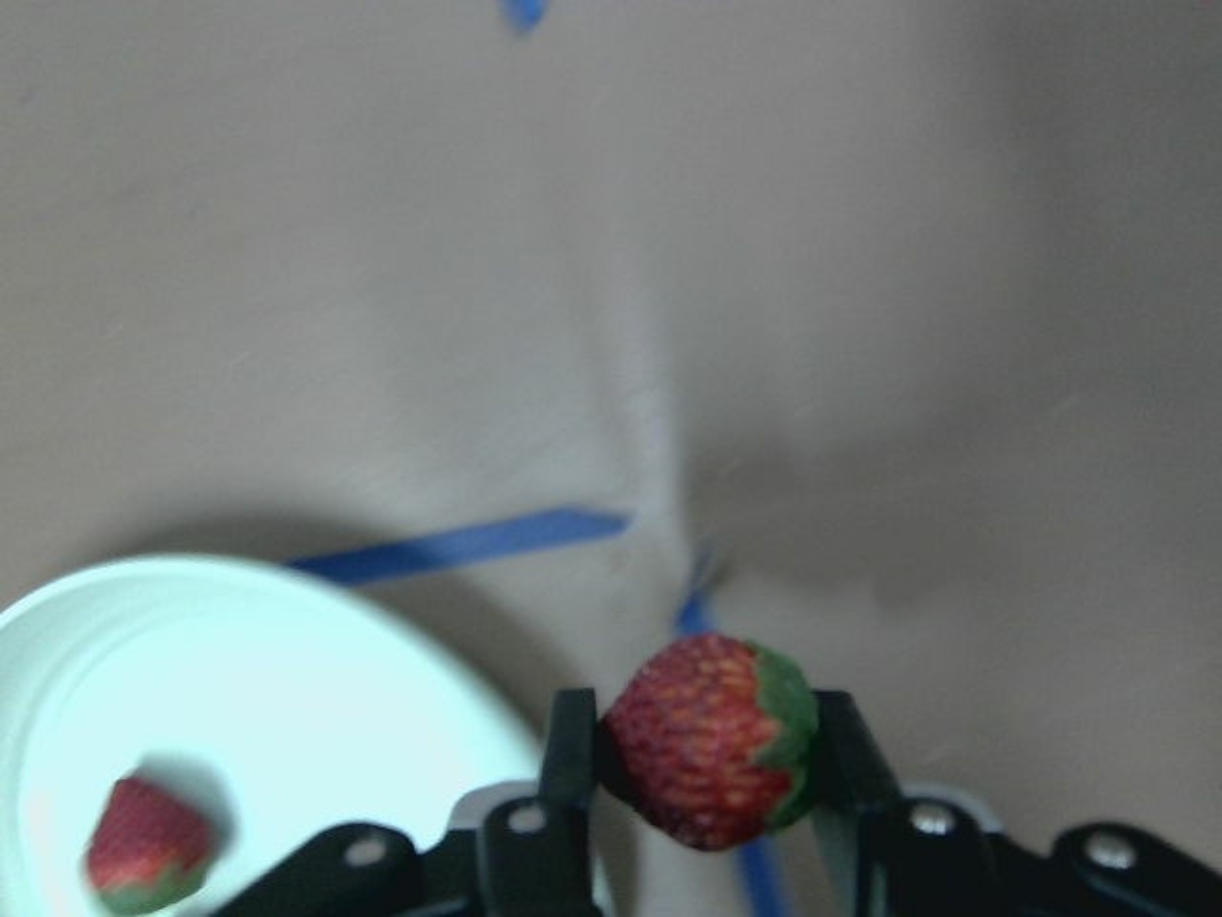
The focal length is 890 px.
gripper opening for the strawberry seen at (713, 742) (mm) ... 33
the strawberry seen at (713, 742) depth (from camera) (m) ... 0.132
